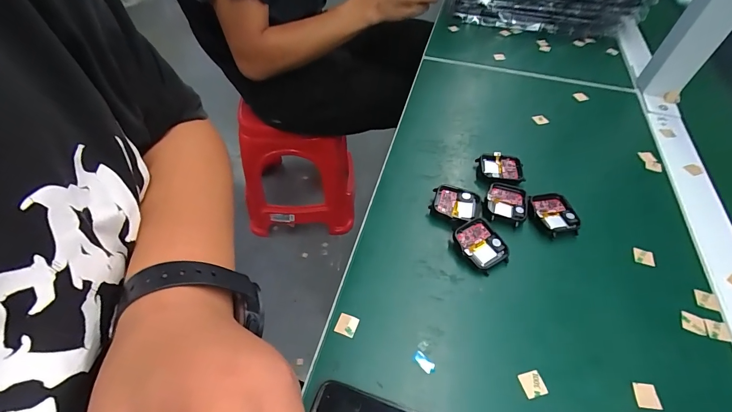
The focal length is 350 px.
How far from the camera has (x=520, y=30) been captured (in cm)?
58.2

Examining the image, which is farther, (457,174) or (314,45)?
(314,45)

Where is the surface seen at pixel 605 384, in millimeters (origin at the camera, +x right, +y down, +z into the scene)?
(169, 125, 244)

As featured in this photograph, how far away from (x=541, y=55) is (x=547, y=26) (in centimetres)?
7.3

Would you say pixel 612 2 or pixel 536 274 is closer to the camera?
pixel 536 274

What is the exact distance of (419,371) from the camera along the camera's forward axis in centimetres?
24.5

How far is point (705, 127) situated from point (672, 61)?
128 mm

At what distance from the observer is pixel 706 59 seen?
0.42 metres

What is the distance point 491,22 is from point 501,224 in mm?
432

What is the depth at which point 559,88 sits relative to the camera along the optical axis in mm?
472

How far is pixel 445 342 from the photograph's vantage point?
260 mm

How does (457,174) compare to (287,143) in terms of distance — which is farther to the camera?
(287,143)

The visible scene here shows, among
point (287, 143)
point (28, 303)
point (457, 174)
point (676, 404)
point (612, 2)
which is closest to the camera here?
point (28, 303)

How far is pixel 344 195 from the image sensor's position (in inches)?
44.54

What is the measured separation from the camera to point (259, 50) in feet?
2.06

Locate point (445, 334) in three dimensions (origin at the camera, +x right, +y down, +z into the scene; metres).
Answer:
(0.060, 0.098, 0.263)

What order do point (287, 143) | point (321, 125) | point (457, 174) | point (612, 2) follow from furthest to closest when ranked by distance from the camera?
point (287, 143) → point (321, 125) → point (612, 2) → point (457, 174)

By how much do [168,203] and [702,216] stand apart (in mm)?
480

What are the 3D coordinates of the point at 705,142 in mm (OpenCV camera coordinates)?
(488, -92, 497)

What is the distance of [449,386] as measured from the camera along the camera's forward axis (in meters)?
0.24

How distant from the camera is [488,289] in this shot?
287 mm

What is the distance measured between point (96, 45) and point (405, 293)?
0.857 ft

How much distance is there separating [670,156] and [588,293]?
23.0cm
